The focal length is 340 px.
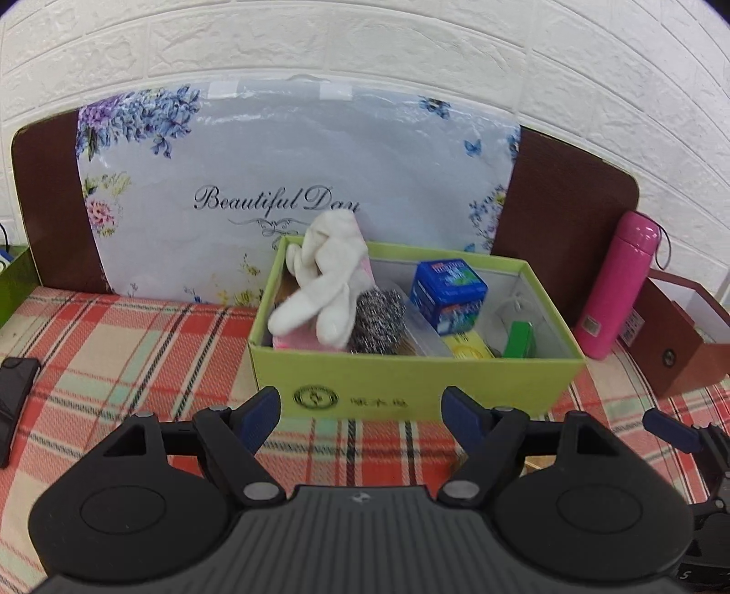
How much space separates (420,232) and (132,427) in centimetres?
32.2

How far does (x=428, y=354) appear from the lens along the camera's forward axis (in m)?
0.260

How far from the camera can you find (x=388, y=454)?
0.265 m

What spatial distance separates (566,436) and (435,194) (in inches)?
11.48

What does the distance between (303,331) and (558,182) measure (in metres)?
0.314

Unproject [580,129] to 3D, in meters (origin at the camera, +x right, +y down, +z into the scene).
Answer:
(0.257, -0.210, 0.292)

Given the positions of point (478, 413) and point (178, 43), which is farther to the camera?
point (178, 43)

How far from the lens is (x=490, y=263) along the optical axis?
1.195ft

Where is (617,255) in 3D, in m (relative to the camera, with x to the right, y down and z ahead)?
(0.318, -0.066, 0.328)

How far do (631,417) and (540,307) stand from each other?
7.75 inches

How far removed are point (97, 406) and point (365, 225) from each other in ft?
1.080

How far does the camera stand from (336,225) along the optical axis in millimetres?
291

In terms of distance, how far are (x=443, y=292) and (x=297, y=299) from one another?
12.5 centimetres

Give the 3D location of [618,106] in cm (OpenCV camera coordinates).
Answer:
(31.6, -24.8, 26.6)

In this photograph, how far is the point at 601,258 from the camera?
37.6 centimetres

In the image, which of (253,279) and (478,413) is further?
(253,279)

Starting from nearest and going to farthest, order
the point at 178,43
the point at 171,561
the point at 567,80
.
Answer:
the point at 171,561
the point at 178,43
the point at 567,80

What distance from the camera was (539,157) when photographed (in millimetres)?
299

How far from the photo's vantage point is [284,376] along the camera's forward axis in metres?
0.242

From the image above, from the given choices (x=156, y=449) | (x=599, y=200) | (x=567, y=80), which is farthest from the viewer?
(x=599, y=200)

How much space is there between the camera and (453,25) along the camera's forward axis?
0.234 metres

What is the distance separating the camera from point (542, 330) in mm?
317

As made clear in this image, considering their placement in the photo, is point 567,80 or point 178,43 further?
point 567,80
